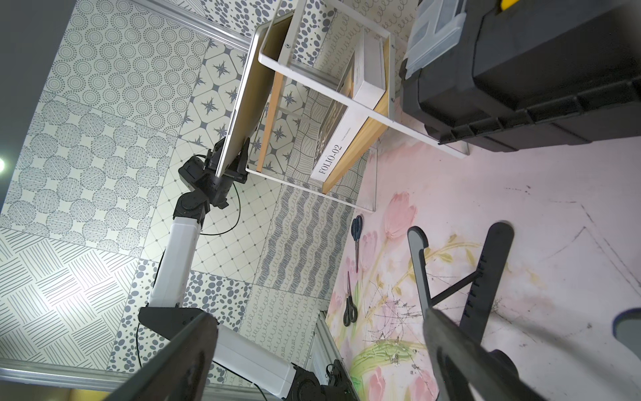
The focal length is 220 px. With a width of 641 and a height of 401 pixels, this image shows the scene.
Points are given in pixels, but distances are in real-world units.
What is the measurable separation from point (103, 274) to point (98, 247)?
7.5 centimetres

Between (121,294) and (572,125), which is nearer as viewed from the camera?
(572,125)

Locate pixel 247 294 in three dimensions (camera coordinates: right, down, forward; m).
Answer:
(-0.232, 0.302, 0.741)

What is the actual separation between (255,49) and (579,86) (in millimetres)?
328

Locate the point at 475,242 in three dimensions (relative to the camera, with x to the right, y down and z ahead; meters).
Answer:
(0.231, 0.063, 0.326)

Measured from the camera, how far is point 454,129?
27.1 centimetres

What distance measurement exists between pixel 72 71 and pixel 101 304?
614mm

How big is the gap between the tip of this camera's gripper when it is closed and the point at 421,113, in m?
0.256

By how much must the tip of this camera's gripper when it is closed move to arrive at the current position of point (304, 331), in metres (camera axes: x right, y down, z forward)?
(-0.048, 0.399, 0.700)

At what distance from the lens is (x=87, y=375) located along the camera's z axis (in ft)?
2.089

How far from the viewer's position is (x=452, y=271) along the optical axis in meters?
0.350

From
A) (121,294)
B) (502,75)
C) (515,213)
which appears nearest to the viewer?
(502,75)

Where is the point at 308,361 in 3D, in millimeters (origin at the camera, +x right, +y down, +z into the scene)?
(-32, 535, 778)

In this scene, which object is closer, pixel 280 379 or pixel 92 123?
pixel 280 379

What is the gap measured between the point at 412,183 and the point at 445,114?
0.841 ft

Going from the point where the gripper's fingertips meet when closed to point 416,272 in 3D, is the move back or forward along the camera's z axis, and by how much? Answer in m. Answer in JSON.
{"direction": "forward", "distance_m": 0.186}

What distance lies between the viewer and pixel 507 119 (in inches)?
8.59

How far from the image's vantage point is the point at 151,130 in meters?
0.660

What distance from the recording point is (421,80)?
0.244 meters

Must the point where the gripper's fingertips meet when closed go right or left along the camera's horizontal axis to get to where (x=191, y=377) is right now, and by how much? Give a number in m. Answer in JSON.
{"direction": "left", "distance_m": 0.047}

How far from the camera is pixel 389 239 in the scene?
0.528 meters

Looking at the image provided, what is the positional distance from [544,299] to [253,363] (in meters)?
0.486

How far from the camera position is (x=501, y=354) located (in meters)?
0.202

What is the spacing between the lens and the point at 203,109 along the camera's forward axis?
69.4 cm

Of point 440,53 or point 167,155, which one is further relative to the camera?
point 167,155

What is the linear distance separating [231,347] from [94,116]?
2.261 feet

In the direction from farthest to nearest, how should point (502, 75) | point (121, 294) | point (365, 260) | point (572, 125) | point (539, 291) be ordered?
1. point (121, 294)
2. point (365, 260)
3. point (539, 291)
4. point (572, 125)
5. point (502, 75)
